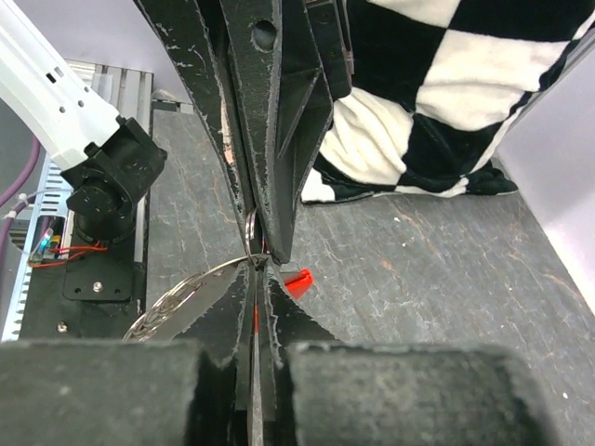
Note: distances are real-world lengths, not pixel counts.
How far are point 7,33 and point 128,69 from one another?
36.4cm

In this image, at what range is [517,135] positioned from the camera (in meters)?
0.867

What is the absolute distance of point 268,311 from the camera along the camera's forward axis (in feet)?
0.309

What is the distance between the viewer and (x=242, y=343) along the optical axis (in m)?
0.077

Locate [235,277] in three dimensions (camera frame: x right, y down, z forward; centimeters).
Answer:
(-1.9, 1.6, 12.1)

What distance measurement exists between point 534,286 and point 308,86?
0.656 metres

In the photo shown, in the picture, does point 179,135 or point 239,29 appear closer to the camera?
point 239,29

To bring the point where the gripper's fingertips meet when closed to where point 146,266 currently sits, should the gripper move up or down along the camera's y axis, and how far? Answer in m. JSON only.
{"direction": "down", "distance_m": 0.034}

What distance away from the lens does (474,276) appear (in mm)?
642

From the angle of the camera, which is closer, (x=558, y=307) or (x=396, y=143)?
(x=396, y=143)

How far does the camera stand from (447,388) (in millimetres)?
32

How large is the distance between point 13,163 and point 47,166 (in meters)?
0.039

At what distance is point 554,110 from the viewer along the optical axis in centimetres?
79.8

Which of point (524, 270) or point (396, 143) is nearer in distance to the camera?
point (396, 143)

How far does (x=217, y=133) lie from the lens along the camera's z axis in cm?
13.9

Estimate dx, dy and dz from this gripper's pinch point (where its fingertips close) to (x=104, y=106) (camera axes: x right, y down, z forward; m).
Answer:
(-0.162, -0.125, 0.206)

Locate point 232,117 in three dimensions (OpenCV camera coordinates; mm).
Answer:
(-23, -36, 138)

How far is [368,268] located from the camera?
0.575m

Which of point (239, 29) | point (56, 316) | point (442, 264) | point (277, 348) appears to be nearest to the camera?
point (277, 348)

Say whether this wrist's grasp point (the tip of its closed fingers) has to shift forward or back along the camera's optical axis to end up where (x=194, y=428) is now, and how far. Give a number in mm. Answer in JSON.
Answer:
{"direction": "back", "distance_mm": 115}

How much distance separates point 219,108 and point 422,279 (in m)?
0.522

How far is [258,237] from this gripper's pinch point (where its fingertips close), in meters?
0.012

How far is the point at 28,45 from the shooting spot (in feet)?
0.994

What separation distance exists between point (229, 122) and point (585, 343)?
0.713m

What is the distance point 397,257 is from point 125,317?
1.264 ft

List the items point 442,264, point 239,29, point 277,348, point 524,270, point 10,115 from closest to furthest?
point 277,348, point 239,29, point 10,115, point 442,264, point 524,270

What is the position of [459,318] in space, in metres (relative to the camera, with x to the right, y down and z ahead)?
(0.225, 0.133, 0.583)
